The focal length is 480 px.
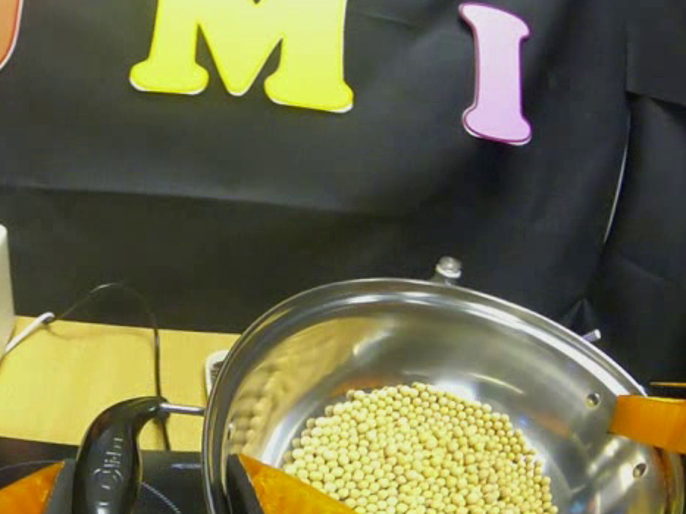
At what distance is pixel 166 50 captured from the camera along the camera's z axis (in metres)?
0.586

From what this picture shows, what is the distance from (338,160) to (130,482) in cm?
66.4

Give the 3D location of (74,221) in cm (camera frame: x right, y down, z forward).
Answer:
(-39.2, -6.3, 60.7)

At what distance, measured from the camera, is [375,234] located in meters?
0.794

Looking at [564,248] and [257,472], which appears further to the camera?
[564,248]

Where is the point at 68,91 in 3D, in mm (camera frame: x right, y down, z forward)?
(-368, -276, 543)

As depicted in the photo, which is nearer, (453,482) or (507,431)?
(453,482)

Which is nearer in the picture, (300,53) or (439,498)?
(439,498)

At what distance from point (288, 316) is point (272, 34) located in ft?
1.937

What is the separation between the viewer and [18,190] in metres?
0.553

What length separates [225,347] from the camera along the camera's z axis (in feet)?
1.984

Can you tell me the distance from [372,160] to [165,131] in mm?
326

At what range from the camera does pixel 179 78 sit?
0.609 m

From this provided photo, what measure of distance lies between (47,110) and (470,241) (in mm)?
758

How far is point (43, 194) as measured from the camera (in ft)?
1.883

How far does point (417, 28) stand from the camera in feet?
2.292

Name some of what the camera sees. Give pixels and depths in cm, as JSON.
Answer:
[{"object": "steel pot", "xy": [362, 344], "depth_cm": 25.6}]

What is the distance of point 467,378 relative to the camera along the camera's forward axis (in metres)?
0.285
